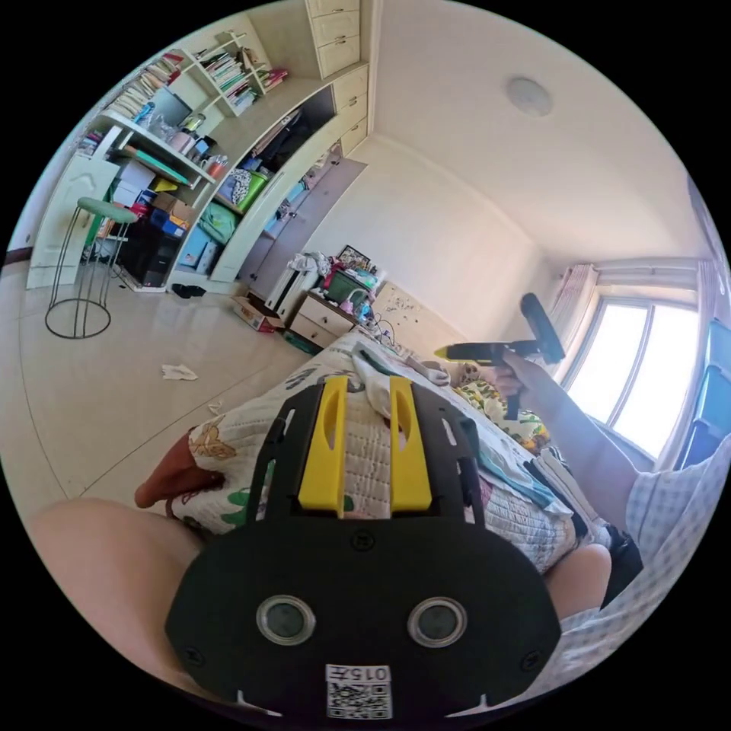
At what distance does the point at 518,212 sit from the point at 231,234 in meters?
3.580

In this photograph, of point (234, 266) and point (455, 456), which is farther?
point (234, 266)

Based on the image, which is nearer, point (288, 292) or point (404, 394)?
point (404, 394)

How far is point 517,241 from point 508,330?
140.8 centimetres

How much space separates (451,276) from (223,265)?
2757 mm

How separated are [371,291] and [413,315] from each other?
2.142 feet

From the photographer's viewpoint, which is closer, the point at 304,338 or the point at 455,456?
the point at 455,456

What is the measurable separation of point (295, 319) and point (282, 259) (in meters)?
1.048

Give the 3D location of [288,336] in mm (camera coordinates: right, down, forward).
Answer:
(-860, -367, 2142)

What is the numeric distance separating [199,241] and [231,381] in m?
1.565

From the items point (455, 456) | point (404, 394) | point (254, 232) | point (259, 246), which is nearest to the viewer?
point (455, 456)

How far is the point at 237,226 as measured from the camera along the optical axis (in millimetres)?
1574

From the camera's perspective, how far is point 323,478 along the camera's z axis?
0.067 meters

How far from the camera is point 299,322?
6.894 feet

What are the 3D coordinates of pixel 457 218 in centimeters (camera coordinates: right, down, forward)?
(119.7, -208.6, 230.6)

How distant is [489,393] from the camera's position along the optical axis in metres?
2.072

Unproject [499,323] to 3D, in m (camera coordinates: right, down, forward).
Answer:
(1.897, -0.706, 2.727)

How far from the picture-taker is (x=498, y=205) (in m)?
2.161

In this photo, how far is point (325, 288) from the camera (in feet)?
7.336

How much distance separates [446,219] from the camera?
7.588ft

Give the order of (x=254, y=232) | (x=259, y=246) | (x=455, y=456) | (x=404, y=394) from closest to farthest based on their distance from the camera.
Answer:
(x=455, y=456)
(x=404, y=394)
(x=254, y=232)
(x=259, y=246)

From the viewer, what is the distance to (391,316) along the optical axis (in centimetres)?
261.4

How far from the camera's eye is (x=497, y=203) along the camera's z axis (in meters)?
2.130
